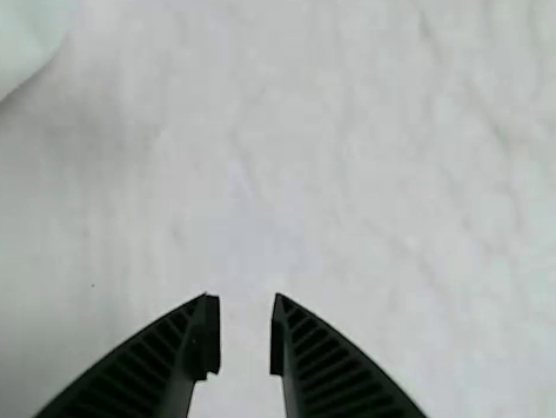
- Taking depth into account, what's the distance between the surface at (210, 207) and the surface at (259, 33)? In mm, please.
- Straight line: 59 millimeters.
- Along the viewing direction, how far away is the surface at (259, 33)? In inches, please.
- The surface at (259, 33) sits about 6.8 inches away.
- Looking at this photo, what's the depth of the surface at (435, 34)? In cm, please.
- Approximately 17.4 centimeters.
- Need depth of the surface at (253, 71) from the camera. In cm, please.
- About 17.5 centimeters from the camera.
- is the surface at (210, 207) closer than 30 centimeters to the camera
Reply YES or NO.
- YES
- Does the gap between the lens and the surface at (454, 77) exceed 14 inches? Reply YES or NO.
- NO
